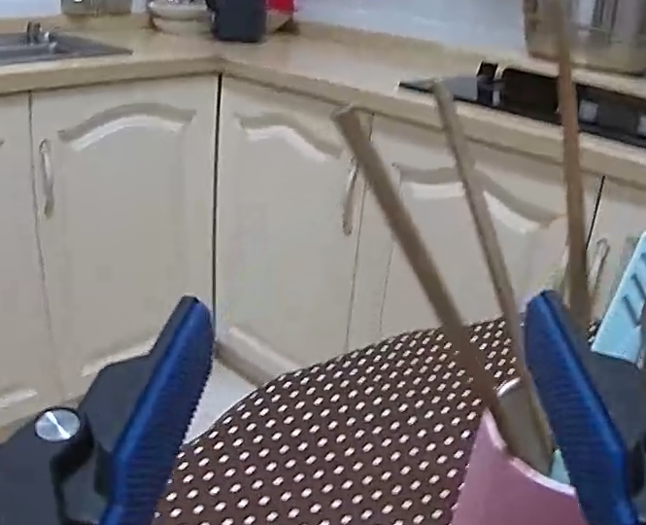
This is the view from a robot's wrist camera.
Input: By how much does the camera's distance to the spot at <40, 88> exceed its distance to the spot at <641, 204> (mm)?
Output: by 176mm
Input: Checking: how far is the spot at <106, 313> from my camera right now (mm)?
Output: About 1122mm from the camera.
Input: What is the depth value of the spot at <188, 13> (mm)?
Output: It's 1320mm away.
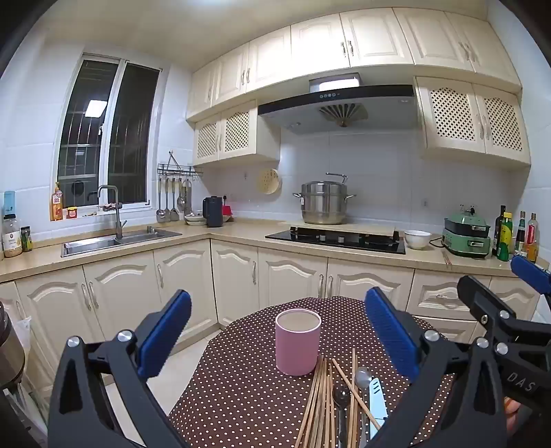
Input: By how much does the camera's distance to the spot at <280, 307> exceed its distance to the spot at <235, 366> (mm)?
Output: by 221mm
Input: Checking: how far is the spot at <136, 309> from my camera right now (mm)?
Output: About 838mm from the camera.
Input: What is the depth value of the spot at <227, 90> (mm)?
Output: It's 1232mm away.
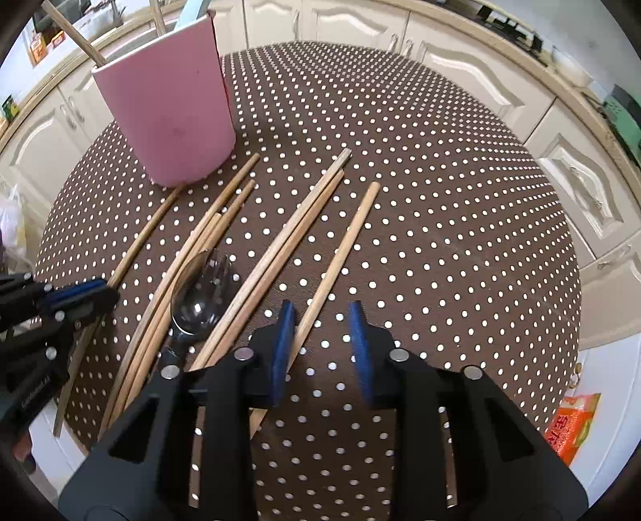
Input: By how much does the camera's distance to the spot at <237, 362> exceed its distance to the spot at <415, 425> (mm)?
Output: by 25mm
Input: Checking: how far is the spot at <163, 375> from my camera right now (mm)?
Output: About 58mm from the camera.
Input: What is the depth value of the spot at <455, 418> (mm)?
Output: It's 53mm away.
